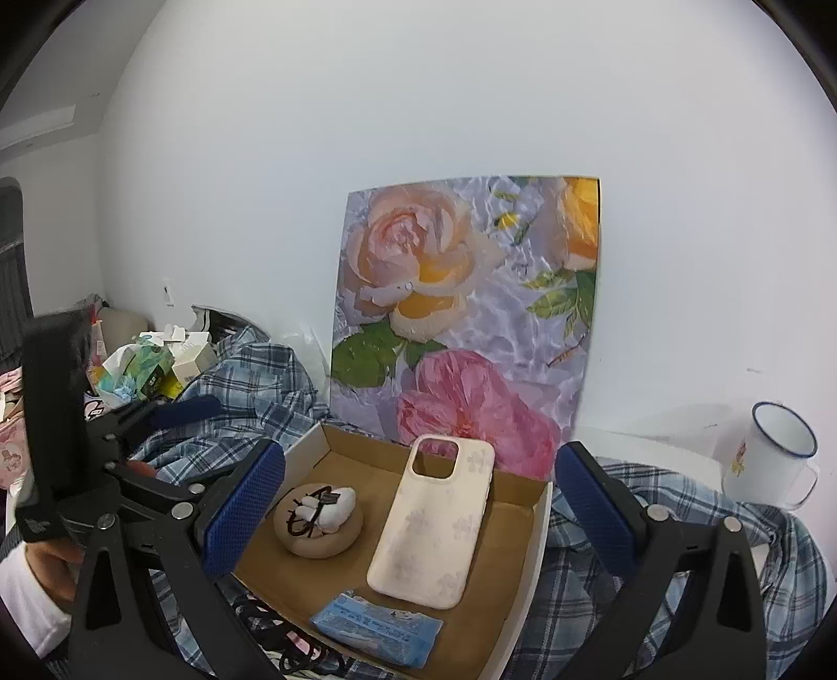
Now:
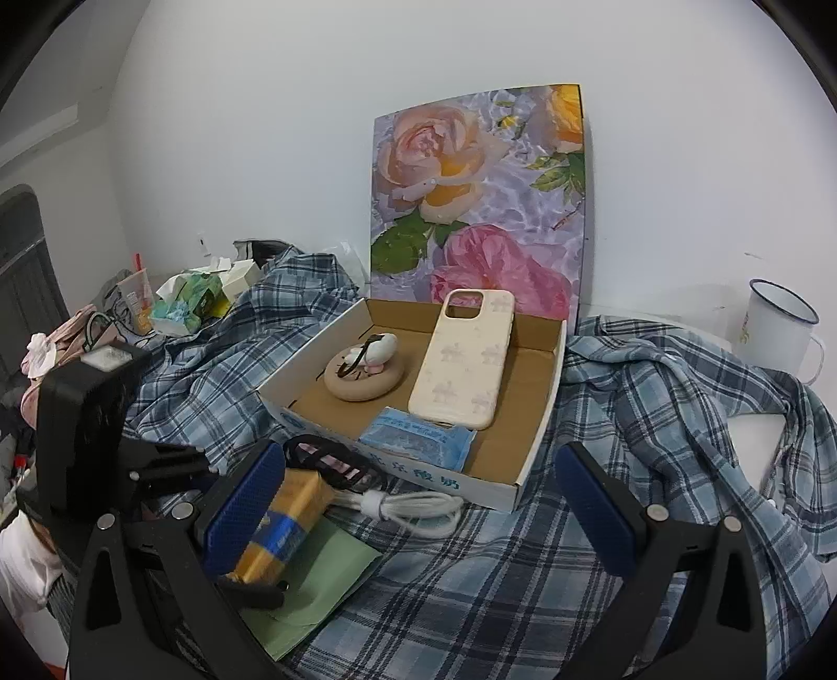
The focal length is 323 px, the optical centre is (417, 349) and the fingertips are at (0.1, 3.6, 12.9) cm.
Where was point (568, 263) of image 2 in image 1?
[560, 407]
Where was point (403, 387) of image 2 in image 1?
[361, 549]
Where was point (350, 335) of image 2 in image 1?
[304, 464]
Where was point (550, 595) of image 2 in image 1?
out of view
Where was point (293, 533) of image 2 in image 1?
out of view
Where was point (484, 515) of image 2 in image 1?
out of view
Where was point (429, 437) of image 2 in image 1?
[390, 636]
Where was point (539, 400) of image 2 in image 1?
[511, 578]
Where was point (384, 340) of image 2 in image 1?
[340, 500]
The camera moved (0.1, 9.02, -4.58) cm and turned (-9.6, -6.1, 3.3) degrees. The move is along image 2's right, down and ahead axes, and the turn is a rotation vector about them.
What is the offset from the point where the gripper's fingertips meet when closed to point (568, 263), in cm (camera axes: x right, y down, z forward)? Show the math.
In image 1: (560, 407)
Lens distortion: too large to triangulate
Depth by eye ≈ 30.4 cm
Right of the camera ≈ 15.8 cm
Down from the camera ≈ -9.1 cm
From the fingertips = (right, down, depth) − fingertips = (15.8, -9.1, 30.4) − (0.1, 3.6, 12.9) = (15.7, -12.7, 17.5) cm
Between the fingers? no
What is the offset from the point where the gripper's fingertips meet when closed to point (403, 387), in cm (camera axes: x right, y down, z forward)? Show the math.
In image 1: (361, 549)
Lens distortion: too large to triangulate
Depth by eye ≈ 30.7 cm
Right of the camera = (x − centre x) × depth ÷ focal length = (403 − 417) × 30.7 ÷ 323 = -1.3 cm
Down from the camera = (y − centre y) × depth ÷ focal length = (387 − 349) × 30.7 ÷ 323 = 3.6 cm
From the fingertips = (right, down, depth) − fingertips = (-1.3, 3.6, 30.7) − (0.1, 3.6, 12.9) = (-1.4, 0.0, 17.8) cm
Between the fingers? no
